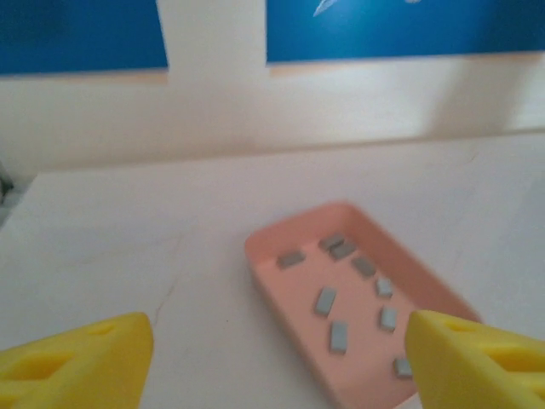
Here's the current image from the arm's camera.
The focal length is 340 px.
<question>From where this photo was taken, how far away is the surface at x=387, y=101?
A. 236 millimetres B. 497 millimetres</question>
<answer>B.</answer>
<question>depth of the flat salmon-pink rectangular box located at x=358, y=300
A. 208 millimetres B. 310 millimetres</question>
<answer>B.</answer>
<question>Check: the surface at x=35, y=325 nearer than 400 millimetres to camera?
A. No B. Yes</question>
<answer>B.</answer>
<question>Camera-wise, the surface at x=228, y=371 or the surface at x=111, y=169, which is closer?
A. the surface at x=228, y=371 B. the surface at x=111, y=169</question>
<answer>A.</answer>
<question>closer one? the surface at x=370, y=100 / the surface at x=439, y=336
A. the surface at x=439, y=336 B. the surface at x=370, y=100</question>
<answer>A.</answer>
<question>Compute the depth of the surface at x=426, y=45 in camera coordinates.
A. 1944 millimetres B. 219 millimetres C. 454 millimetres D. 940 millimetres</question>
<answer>C.</answer>
